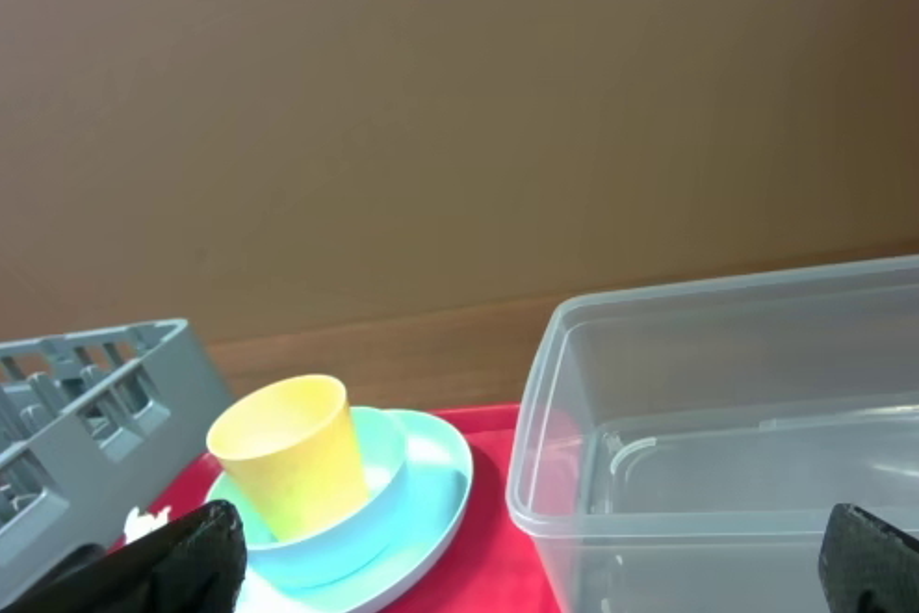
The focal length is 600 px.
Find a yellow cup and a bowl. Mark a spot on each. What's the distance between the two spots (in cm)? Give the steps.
Yellow cup: at (284, 448), depth ≈ 29.7 cm
Bowl: at (309, 561), depth ≈ 30.1 cm
Offset across the image ≈ 5.9 cm
Depth offset = 30.1 - 29.7 = 0.4 cm
Straight-line distance = √(offset across the image² + depth offset²) = √(5.9² + 0.4²) = 5.9 cm
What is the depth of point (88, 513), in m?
0.378
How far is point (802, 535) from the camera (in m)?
0.191
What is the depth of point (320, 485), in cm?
31.4
